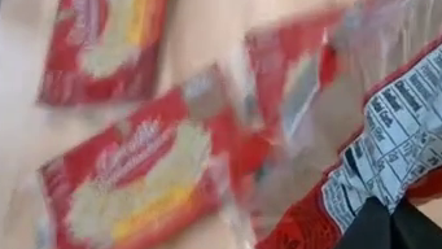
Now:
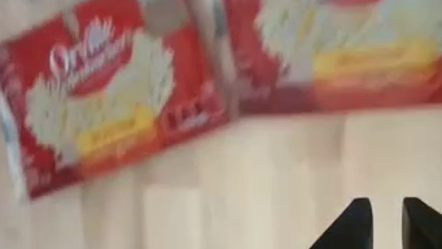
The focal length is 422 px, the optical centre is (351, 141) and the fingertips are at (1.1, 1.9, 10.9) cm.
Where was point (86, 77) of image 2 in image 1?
[130, 168]
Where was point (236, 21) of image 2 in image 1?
[265, 94]
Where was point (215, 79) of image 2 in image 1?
[248, 146]
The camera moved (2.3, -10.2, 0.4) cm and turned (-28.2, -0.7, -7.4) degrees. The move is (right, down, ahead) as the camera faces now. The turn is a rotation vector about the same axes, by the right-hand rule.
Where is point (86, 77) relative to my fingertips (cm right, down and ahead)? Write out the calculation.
Match in image 1: (130, 168)
Lens distortion: small
Corrected for the turn = (130, 168) rotated by (28.2, 0.7, 7.4) degrees = (124, -84)
Shift in y = -84 - 77 = -161 px
Pixels from centre = -84 - 141 = -225 px
Depth = (focal length * move down - pixels from centre * move ahead) / shift = (422 * (-10.2) - (-225) * 0.4) / (-161) = (-4304.4 - (-90)) / (-161) = -4214.4 / (-161) = 26.2 cm
Right of the camera ~ -16.7 cm
Down from the camera ~ -4.0 cm
From the fingertips = (right, down, depth) - fingertips = (-16.7, -4.0, 26.2) - (1.1, 1.9, 10.9) = (-17.8, -5.9, 15.3) cm
Between the fingers? no
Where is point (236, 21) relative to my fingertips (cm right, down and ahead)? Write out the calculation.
Match in image 1: (265, 94)
Lens distortion: small
Corrected for the turn = (265, 94) rotated by (28.2, 0.7, 7.4) degrees = (276, -163)
Shift in y = -163 - 21 = -184 px
Pixels from centre = -163 - 141 = -304 px
Depth = (focal length * move down - pixels from centre * move ahead) / shift = (422 * (-10.2) - (-304) * 0.4) / (-184) = (-4304.4 - (-121.6)) / (-184) = -4182.8 / (-184) = 22.7 cm
Right of the camera = (x - centre x) * depth / focal length = (236 - 351) * 22.7 / 422 = -6.2 cm
Down from the camera = (y - centre y) * depth / focal length = (21 - 141) * 22.7 / 422 = -6.5 cm
From the fingertips = (right, down, depth) - fingertips = (-6.2, -6.5, 22.7) - (1.1, 1.9, 10.9) = (-7.3, -8.4, 11.8) cm
Between the fingers? no
